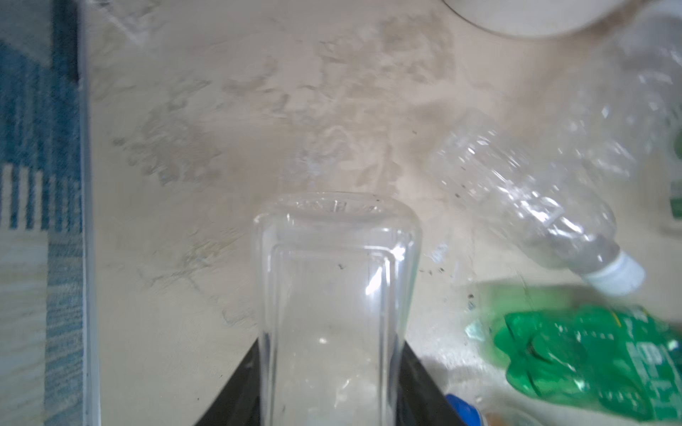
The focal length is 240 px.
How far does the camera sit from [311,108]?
257 millimetres

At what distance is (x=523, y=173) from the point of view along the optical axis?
0.564 feet

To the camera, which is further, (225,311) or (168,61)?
(168,61)

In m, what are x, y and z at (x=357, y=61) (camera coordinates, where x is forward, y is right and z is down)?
(0.258, 0.032, -0.145)

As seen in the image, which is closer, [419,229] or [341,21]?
[419,229]

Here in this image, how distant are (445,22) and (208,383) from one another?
16.49 inches

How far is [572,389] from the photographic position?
15.2 cm

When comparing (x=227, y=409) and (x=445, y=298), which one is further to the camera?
(x=445, y=298)

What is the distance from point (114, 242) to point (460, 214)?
36.3 centimetres

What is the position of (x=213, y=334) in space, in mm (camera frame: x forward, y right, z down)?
(237, -113, 119)

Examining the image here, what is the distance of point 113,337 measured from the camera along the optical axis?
248 mm

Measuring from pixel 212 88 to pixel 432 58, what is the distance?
0.799ft

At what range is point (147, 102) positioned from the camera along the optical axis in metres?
0.282

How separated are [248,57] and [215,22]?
6.5 centimetres

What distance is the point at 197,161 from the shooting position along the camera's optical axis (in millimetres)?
264

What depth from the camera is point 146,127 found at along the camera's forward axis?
27.7 centimetres

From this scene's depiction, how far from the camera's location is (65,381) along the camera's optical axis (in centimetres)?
27.0
